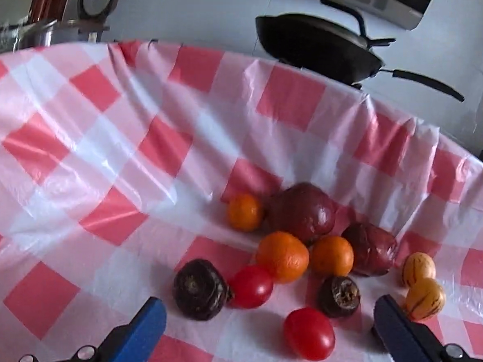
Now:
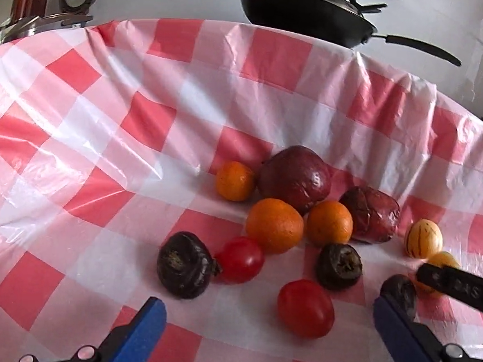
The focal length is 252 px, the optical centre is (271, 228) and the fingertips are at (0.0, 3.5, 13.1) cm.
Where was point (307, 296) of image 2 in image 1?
[311, 323]
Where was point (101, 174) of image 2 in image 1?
[118, 193]
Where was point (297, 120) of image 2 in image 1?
[307, 156]
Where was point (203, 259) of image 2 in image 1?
[218, 286]
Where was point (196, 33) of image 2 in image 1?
[216, 65]
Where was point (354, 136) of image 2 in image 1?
[359, 175]
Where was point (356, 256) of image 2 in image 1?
[355, 288]
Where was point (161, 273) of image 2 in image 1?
[176, 295]
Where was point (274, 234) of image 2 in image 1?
[282, 265]
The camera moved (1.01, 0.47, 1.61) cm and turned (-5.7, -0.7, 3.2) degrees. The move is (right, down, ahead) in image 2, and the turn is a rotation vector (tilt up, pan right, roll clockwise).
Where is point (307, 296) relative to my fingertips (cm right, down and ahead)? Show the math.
Match in image 1: (311, 323)
Lens distortion: too large to triangulate
Depth by eye ≈ 14.6 cm
Right of the camera ≈ 2.1 cm
Down from the camera ≈ 4.1 cm
Offset = (right, down, depth) - fingertips = (2.1, 4.1, 14.6) - (0.0, 3.5, 13.1) = (2.1, 0.6, 1.5) cm
Would the fingertips close on that exact spot? maybe
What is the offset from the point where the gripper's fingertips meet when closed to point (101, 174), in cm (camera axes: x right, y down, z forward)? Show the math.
Match in image 1: (118, 193)
Lens distortion: too large to triangulate
Depth by eye ≈ 19.5 cm
Right of the camera ≈ -16.1 cm
Down from the camera ≈ -5.2 cm
Offset = (right, down, depth) - fingertips = (-16.1, -5.2, 19.5) - (0.0, 3.5, 13.1) = (-16.1, -8.7, 6.4) cm
Would the fingertips close on that exact spot? no
